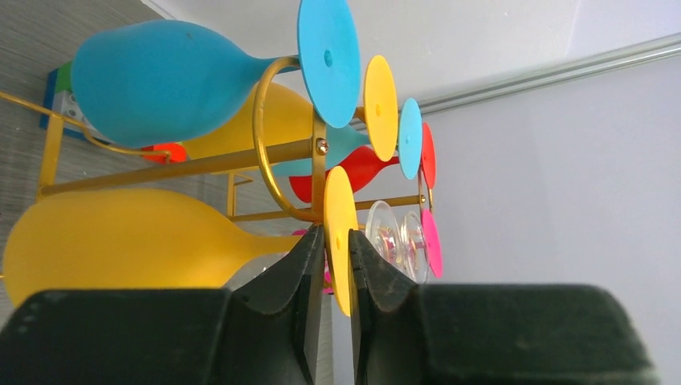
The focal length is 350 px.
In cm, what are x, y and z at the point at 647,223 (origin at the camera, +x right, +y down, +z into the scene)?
(57.8, 5.6, 64.4)

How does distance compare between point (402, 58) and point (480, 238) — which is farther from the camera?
point (480, 238)

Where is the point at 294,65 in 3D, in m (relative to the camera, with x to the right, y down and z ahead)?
(-0.022, -0.060, 0.162)

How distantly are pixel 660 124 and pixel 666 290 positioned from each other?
31.5 centimetres

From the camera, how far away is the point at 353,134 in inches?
13.61

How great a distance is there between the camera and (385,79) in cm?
26.2

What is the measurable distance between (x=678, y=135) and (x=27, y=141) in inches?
39.54

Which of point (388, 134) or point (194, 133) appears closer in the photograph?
point (194, 133)

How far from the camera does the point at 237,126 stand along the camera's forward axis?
26.9cm

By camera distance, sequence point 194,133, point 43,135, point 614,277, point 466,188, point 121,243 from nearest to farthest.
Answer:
point 121,243
point 194,133
point 43,135
point 614,277
point 466,188

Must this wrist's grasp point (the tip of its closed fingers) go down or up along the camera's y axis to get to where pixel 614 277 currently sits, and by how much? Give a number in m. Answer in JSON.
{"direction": "down", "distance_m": 0.140}

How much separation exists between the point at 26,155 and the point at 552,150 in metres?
0.869

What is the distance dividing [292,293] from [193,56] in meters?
0.176

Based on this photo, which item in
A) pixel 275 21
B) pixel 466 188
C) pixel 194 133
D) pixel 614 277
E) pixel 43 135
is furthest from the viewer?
pixel 466 188

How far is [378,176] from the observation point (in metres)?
0.901

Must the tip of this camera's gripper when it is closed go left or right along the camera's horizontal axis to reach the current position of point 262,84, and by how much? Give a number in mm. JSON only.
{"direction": "left", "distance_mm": 29}

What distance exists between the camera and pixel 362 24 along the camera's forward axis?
1.951ft

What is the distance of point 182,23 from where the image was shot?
0.210 metres

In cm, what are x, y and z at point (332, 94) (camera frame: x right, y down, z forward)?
(-0.4, -5.4, 18.8)

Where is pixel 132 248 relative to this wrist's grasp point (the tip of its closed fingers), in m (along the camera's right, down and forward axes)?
(-0.111, 0.012, 0.039)

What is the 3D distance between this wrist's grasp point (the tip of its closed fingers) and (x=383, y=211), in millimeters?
105

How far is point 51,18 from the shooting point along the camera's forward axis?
379 millimetres

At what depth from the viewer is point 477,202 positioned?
2.583ft

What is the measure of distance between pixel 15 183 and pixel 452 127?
79.8 cm

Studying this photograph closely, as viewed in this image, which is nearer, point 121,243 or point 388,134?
point 121,243

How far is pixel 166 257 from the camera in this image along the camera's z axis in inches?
7.30

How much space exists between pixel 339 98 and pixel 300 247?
0.108 m
